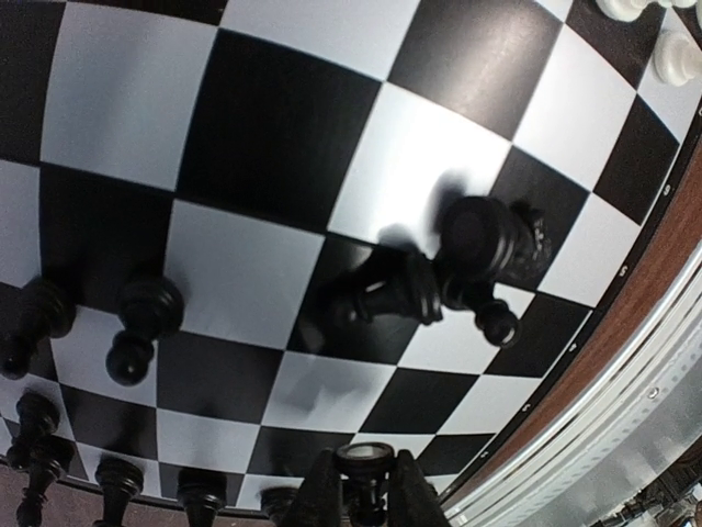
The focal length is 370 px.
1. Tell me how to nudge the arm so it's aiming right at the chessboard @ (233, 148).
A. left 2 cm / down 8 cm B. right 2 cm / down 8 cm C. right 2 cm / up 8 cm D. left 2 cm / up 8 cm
D.
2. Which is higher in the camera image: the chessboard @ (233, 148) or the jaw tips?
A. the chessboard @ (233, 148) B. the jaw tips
A.
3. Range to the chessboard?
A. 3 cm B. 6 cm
B.
